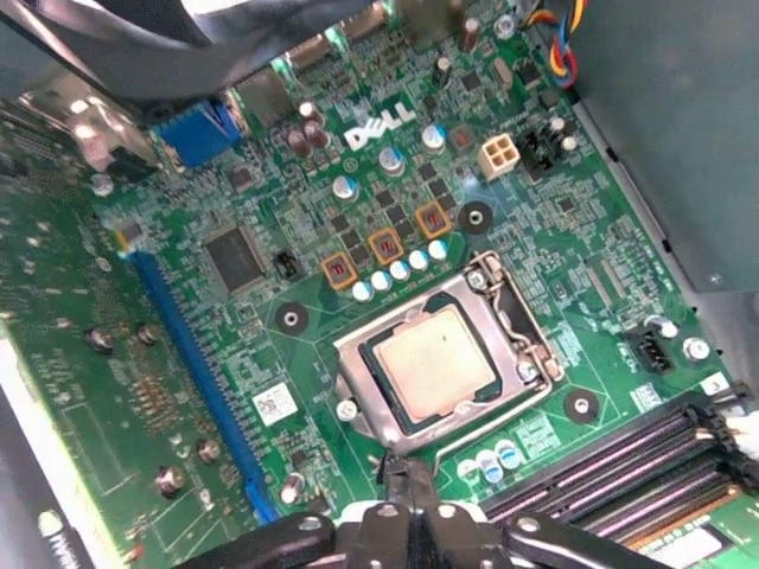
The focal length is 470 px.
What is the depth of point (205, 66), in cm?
11.6
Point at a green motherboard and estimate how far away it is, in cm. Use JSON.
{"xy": [562, 228], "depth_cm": 16.7}
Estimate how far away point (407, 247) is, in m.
0.17
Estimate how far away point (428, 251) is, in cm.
16.2
